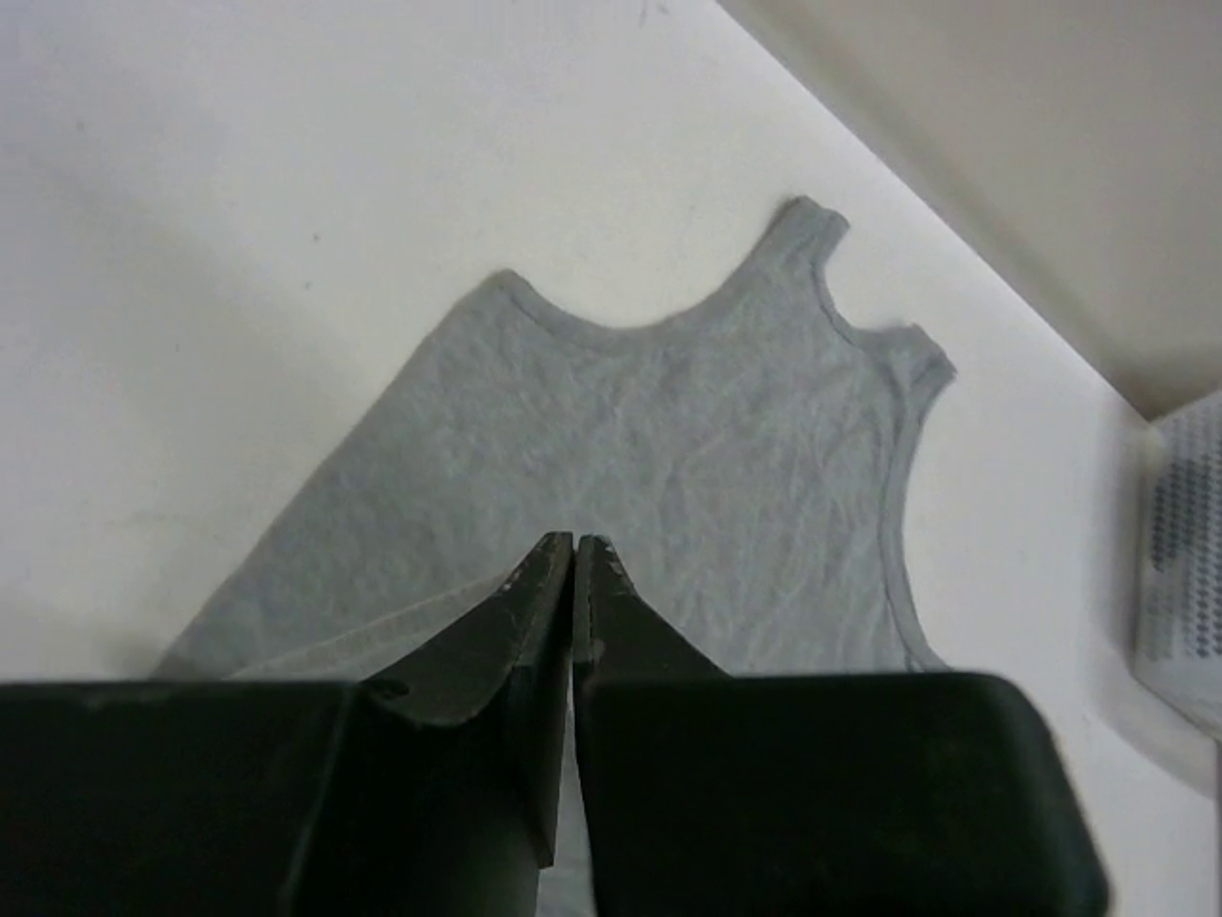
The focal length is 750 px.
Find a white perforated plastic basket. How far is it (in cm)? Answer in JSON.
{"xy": [1177, 658], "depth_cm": 60.8}
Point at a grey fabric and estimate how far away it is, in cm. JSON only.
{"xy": [732, 438], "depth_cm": 45.5}
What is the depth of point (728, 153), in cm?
50.2
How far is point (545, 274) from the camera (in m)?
0.408
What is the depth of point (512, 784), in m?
0.065
